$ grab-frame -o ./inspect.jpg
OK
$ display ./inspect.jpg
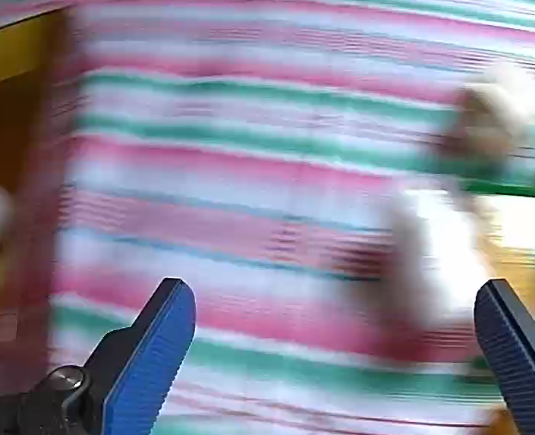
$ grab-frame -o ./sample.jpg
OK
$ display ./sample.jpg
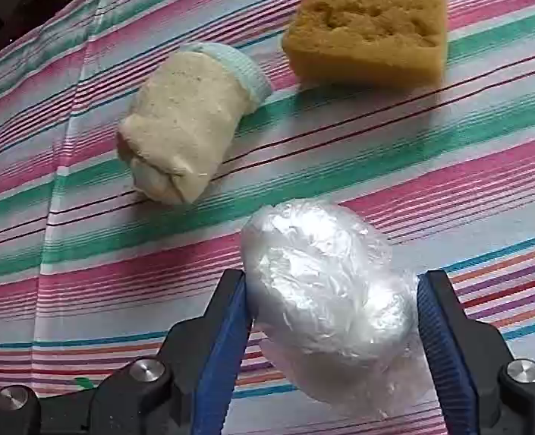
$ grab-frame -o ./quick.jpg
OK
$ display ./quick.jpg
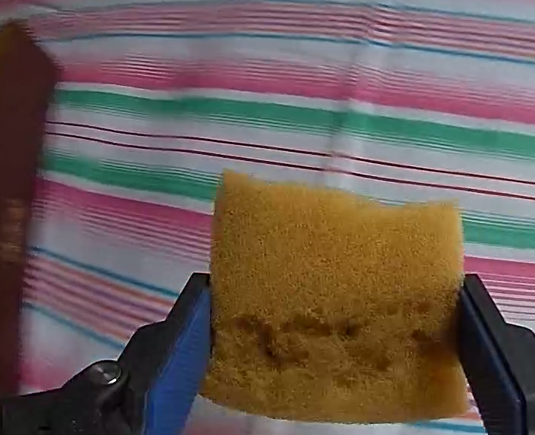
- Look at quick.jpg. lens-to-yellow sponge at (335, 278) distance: 108mm
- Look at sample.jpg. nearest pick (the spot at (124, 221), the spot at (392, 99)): the spot at (392, 99)
